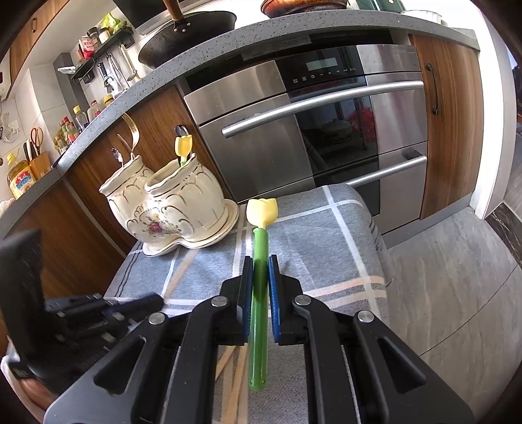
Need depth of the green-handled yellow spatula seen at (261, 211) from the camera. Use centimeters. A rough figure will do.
15 cm
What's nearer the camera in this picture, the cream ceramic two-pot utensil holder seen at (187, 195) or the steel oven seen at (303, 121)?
the cream ceramic two-pot utensil holder
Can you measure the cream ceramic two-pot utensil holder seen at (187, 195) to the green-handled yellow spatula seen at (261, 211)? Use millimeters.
111 mm
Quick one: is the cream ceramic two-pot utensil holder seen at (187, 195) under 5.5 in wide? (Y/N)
Y
